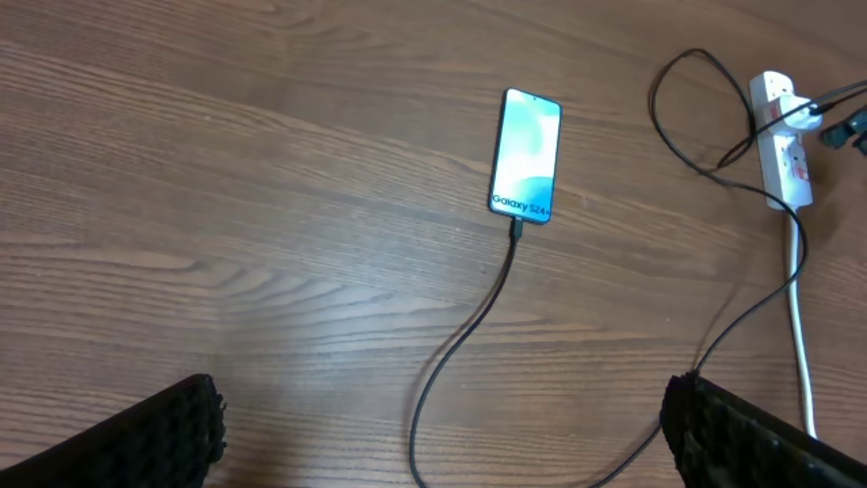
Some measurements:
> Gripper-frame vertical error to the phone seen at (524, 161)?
down 6.6 cm
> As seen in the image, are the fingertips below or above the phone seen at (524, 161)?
below
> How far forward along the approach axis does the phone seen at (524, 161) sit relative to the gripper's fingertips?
approx. 42.9 cm
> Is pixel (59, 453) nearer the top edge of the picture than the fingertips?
no
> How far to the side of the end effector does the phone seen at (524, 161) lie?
right 10.4 cm
